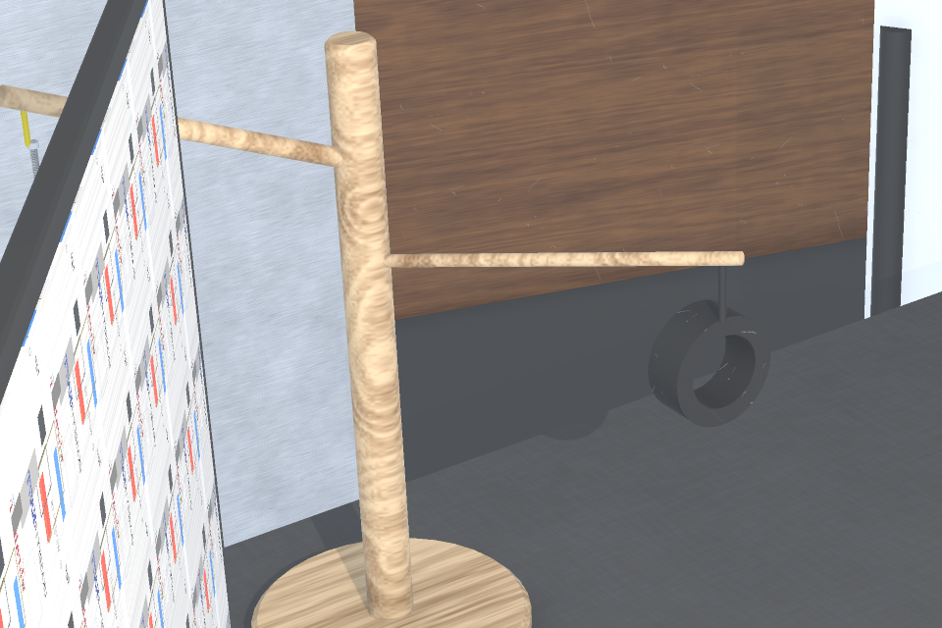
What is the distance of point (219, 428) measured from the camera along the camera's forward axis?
2452mm

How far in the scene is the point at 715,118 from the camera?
3401mm

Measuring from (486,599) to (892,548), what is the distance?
0.671 ft

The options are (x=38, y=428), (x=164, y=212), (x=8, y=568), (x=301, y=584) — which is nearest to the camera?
(x=8, y=568)

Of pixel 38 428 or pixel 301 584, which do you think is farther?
pixel 301 584

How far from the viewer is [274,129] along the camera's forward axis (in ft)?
7.73

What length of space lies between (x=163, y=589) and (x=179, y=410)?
7.1 centimetres

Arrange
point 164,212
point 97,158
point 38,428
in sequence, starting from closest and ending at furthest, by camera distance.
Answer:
1. point 38,428
2. point 97,158
3. point 164,212

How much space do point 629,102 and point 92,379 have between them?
2814 mm

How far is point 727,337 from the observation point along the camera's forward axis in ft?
3.10

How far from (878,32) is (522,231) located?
141.5 centimetres

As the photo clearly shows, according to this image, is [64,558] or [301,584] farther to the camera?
[301,584]

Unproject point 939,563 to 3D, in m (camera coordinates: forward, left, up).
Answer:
(1.106, -0.225, -0.120)

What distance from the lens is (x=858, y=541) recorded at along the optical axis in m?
1.13

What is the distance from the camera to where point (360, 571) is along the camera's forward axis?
1.10 m

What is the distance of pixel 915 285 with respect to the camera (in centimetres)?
208.7

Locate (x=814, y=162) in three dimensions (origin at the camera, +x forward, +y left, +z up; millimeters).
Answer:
(3483, -519, 229)

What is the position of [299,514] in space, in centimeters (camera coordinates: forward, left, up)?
(255.2, 18.9, -22.2)

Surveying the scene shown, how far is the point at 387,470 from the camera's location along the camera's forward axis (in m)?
1.02

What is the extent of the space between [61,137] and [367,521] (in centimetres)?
48.7

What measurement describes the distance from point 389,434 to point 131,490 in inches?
15.60

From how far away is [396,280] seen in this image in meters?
3.36

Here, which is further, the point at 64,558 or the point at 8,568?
the point at 64,558
